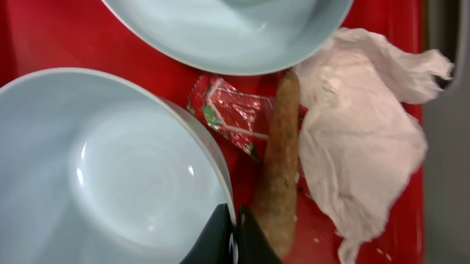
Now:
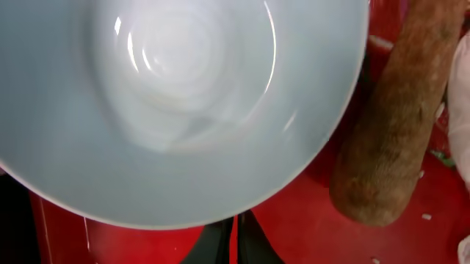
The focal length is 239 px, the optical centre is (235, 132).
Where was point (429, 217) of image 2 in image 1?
[318, 240]
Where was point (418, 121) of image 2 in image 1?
[286, 186]
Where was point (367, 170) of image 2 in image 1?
[264, 223]
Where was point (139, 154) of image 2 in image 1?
[101, 246]
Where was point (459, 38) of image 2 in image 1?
[297, 135]
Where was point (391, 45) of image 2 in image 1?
[266, 137]
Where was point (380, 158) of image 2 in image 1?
[269, 214]
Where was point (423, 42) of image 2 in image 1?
[279, 140]
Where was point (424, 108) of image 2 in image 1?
[287, 178]
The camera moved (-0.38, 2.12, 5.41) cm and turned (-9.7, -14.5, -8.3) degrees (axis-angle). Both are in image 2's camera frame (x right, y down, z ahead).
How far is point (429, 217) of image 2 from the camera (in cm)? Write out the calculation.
Match in image 1: (318, 240)
Lens distortion: small
Corrected for the turn = (318, 240) rotated by (9.7, 14.5, 8.3) degrees = (370, 219)
Parallax in x = 370 - 429 = -59 px
Pixels from centre = 370 - 235 = 135 px
Depth = (focal length · move right - pixels from centre · move ahead) / parallax = (239 · (-0.38) - 135 · 5.41) / (-59) = (-90.82 - 730.35) / (-59) = -821.17 / (-59) = 13.9 cm
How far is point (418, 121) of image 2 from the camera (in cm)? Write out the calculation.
Match in image 1: (286, 186)
Lens distortion: small
Corrected for the turn = (286, 186) rotated by (9.7, 14.5, 8.3) degrees = (346, 159)
Parallax in x = 346 - 418 = -72 px
Pixels from centre = 346 - 235 = 111 px
Depth = (focal length · move right - pixels from centre · move ahead) / parallax = (239 · (-0.38) - 111 · 5.41) / (-72) = (-90.82 - 600.51) / (-72) = -691.33 / (-72) = 9.6 cm
